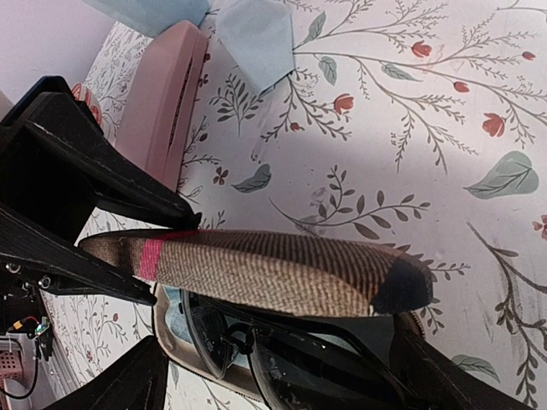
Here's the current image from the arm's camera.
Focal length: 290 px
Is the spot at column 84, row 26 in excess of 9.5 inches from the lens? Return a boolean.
True
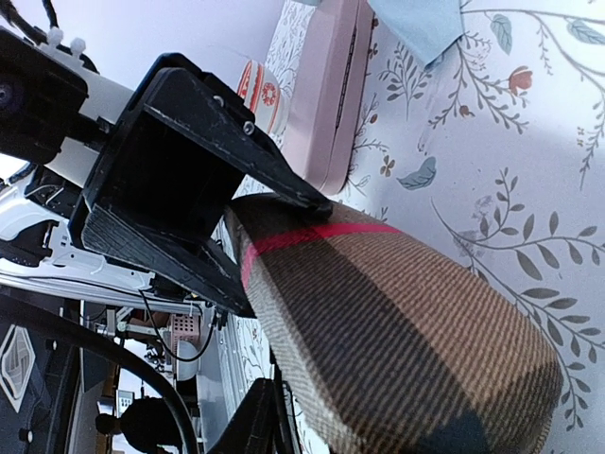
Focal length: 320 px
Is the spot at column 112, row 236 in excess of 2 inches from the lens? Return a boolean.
True
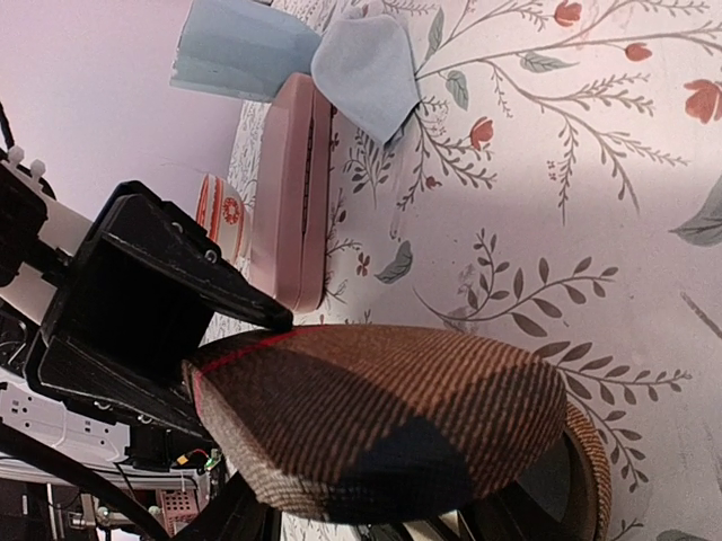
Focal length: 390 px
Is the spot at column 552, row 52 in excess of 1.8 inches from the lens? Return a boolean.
True
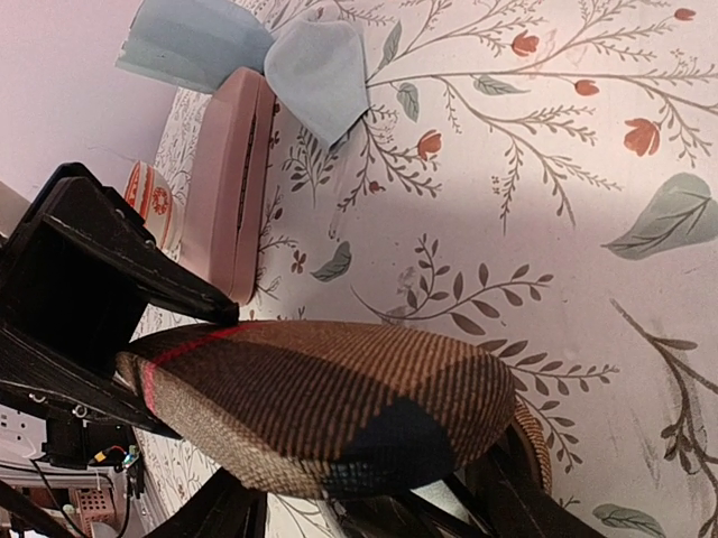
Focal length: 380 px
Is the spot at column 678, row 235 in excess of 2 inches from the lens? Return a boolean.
True
